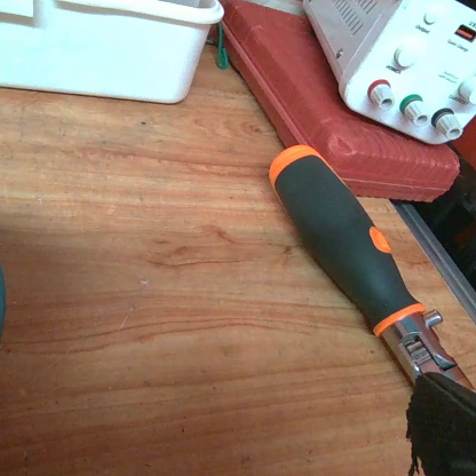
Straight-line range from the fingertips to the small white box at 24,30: 251 mm.
